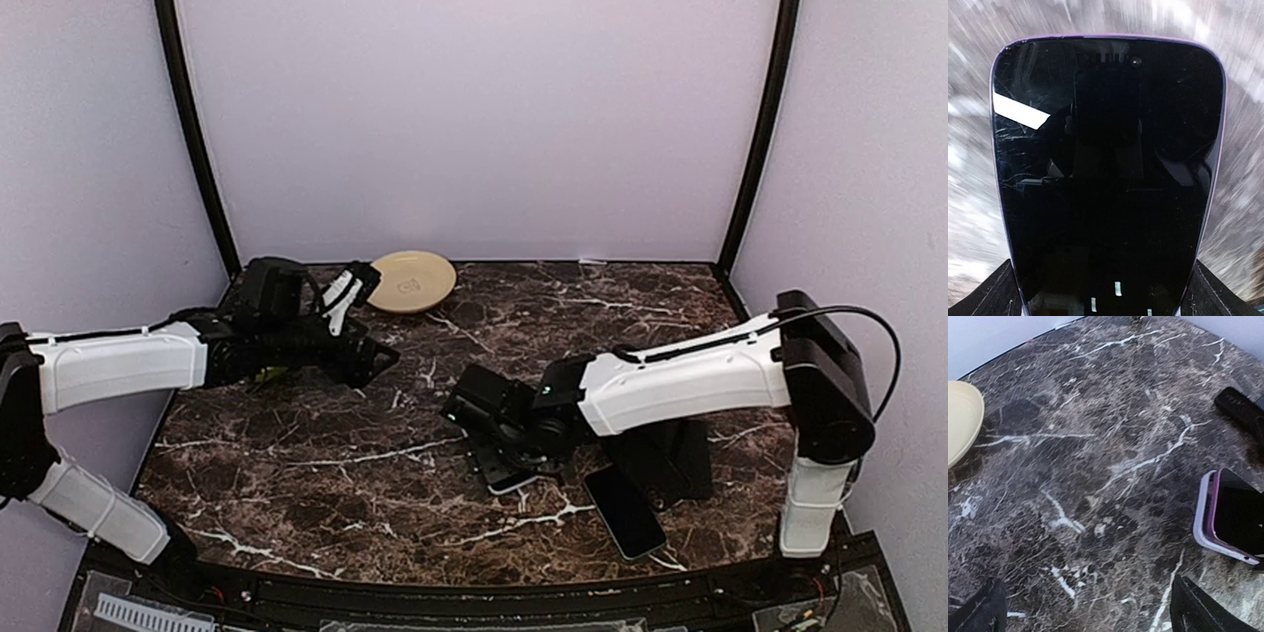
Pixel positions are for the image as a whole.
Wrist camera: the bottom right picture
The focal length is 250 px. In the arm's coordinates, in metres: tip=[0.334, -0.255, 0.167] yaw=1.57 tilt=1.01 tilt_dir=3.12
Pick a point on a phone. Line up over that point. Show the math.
Phone: at (1244, 522)
Spot straight below the gripper: (1084, 604)
Error right in the picture: about 0.150 m
Error up in the picture: about 0.056 m
Picture right, in the arm's axes = (cos(yaw), sin(yaw)) = (cos(1.57), sin(1.57)) = (0.001, 1.000)
Picture up, in the arm's axes = (-sin(yaw), cos(yaw)) = (-1.000, 0.001)
Move = error right * picture right + error up * picture up = 0.150 * (0.001, 1.000) + 0.056 * (-1.000, 0.001) = (-0.056, 0.150) m
Goal = tip + move = (0.334, -0.255) + (-0.056, 0.150) = (0.278, -0.105) m
Length of the move = sqrt((-0.056)^2 + 0.150^2) = 0.160 m
Already lined up (within 0.02 m)? 0.160 >= 0.02, so no
